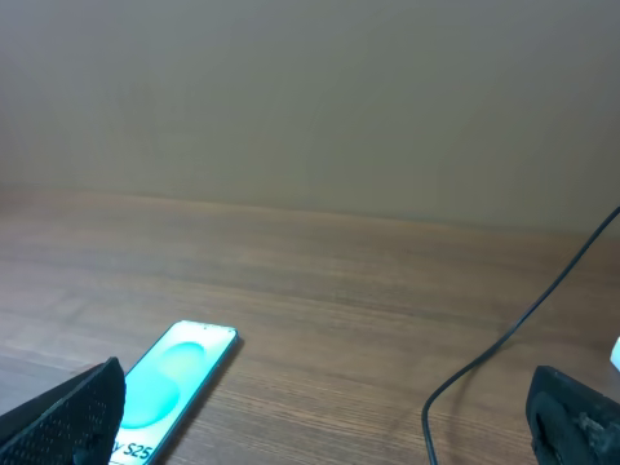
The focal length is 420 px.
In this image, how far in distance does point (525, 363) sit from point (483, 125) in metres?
0.318

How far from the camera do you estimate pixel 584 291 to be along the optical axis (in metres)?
0.435

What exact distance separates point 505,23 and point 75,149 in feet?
2.345

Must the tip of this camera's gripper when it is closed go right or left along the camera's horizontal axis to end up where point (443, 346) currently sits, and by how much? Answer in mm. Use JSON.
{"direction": "right", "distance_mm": 116}

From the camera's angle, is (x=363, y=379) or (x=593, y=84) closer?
(x=363, y=379)

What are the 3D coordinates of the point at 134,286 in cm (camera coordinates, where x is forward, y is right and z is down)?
(48.5, -19.9, 6.1)

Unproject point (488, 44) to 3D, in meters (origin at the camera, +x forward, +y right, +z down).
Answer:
(0.496, 0.217, -0.228)

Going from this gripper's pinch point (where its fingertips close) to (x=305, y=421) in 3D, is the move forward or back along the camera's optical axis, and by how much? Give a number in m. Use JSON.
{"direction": "forward", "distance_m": 0.211}

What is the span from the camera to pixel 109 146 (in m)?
0.736

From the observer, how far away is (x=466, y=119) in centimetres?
53.9

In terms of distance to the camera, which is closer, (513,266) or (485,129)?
(513,266)

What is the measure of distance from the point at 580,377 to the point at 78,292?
0.503 meters

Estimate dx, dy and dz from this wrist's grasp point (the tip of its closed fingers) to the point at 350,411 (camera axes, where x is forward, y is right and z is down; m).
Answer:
(0.217, 0.027, 0.099)

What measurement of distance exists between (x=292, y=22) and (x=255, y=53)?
6.9 centimetres

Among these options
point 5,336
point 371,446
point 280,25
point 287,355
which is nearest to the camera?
point 371,446

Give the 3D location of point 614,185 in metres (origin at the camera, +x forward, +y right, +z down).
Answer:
(0.516, 0.390, -0.060)

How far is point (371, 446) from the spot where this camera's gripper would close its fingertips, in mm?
223

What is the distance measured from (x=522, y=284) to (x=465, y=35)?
12.01 inches

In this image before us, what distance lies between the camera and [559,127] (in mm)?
509

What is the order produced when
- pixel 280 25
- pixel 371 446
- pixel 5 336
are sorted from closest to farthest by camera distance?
1. pixel 371 446
2. pixel 5 336
3. pixel 280 25

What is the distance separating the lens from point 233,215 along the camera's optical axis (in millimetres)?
659

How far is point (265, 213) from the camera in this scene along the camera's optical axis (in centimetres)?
66.0

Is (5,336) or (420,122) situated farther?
(420,122)

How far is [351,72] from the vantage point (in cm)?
55.9

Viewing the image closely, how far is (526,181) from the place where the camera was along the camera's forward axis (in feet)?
1.802

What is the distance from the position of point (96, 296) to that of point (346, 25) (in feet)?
1.462

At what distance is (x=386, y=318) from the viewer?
1.352 ft
